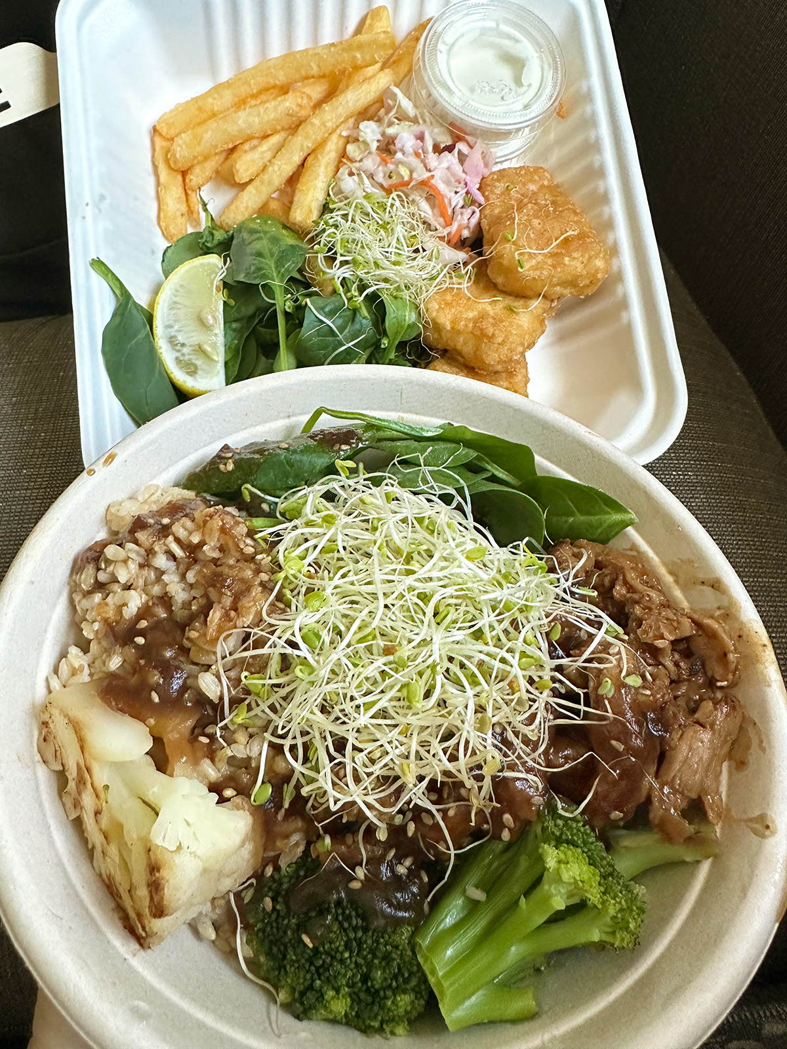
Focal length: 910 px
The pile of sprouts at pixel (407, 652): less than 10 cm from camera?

No.

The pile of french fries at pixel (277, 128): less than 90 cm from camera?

Yes.

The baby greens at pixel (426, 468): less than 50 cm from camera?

Yes.

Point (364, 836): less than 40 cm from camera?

Yes.

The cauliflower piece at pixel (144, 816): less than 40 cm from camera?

Yes.

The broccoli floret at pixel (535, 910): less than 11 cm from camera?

No.

